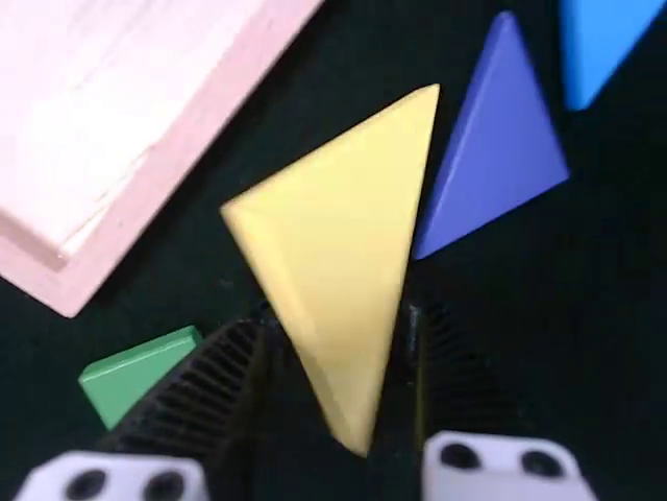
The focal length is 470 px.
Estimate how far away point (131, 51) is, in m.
0.119
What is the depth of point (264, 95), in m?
0.127
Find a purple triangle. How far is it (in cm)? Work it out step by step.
Position in the image: (500, 158)
Endpoints: (452, 132), (568, 173)
Size in the image = sqrt((568 - 452)^2 + (173 - 132)^2) = 123 px
True size ≈ 3.7 cm
Distance = focal length * true size / size in the image = 470 * 3.7 / 123 = 14.1 cm
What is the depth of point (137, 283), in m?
0.138
